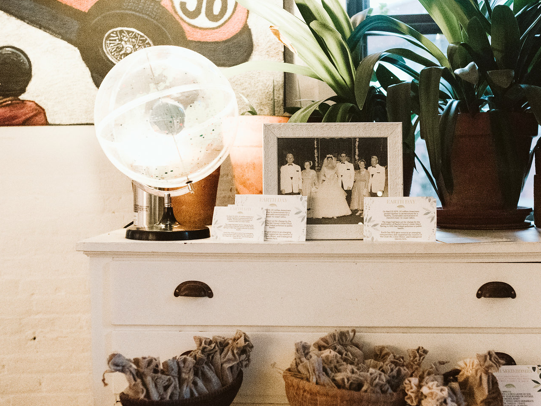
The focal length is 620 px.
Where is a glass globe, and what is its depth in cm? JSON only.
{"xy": [164, 117], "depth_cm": 127.4}
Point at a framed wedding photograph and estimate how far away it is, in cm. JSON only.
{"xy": [332, 169], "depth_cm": 135.7}
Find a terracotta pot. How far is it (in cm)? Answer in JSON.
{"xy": [482, 176], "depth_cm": 142.1}
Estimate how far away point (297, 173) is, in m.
1.357
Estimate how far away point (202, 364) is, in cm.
120.6
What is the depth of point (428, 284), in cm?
128.0
